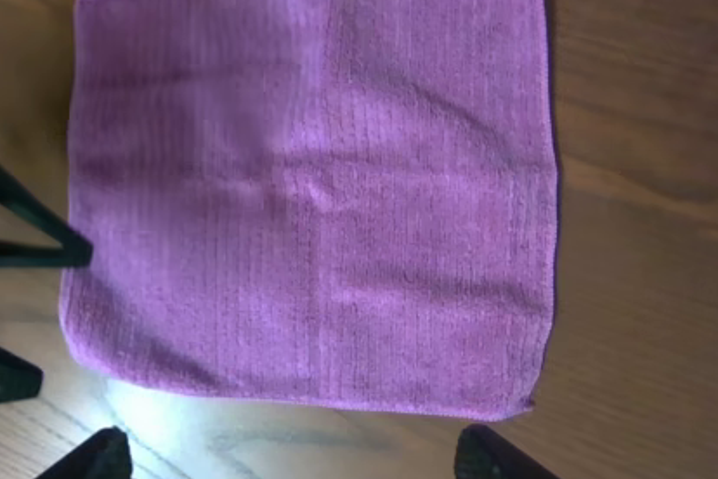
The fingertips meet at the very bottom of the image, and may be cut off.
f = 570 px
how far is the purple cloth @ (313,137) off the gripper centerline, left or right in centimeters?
right by 1.5
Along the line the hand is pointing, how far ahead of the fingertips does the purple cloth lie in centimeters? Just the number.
27.9
